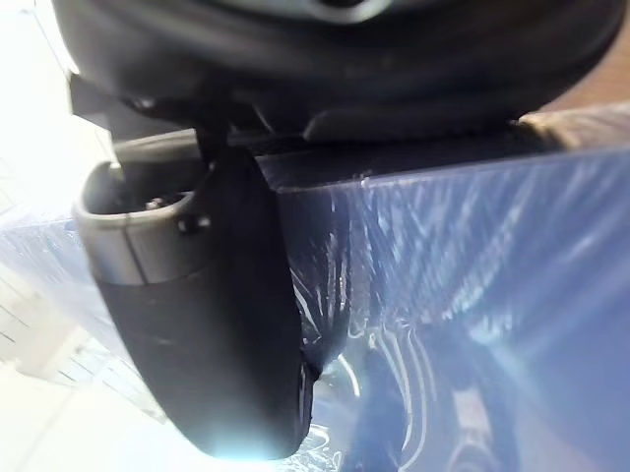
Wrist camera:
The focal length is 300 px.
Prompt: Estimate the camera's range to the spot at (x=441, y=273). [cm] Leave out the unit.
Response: 7.4

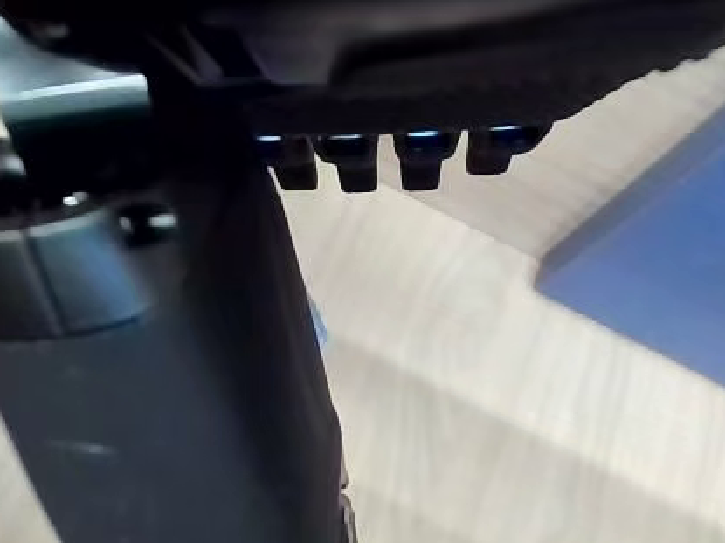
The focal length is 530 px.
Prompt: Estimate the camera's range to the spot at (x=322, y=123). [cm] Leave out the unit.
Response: 6.1

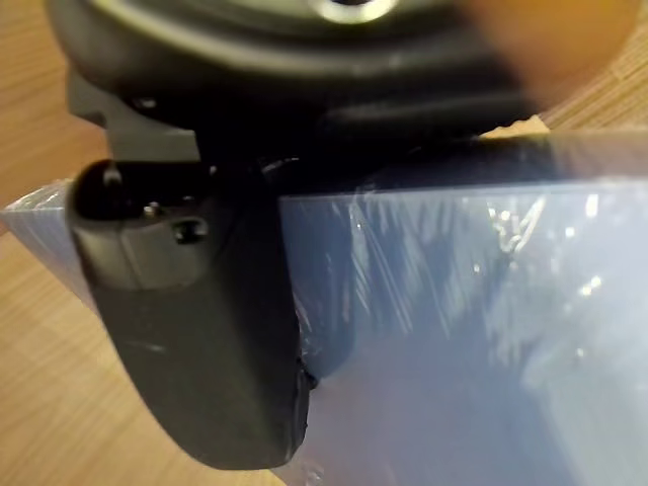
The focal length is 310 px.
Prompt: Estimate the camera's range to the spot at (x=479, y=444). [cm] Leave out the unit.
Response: 8.2

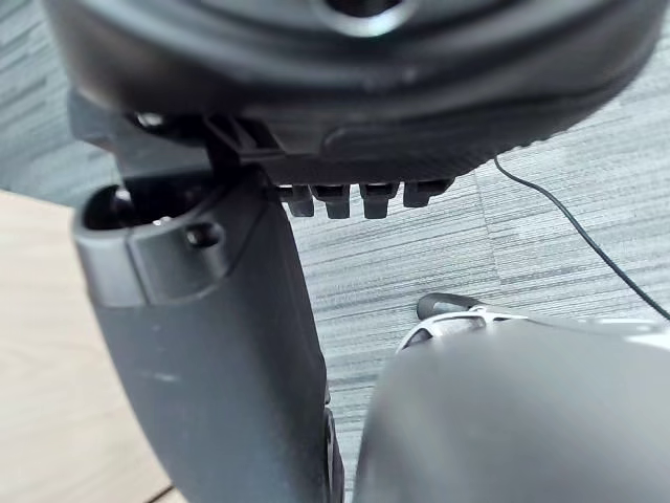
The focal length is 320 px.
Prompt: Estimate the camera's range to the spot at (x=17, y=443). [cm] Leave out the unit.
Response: 33.4

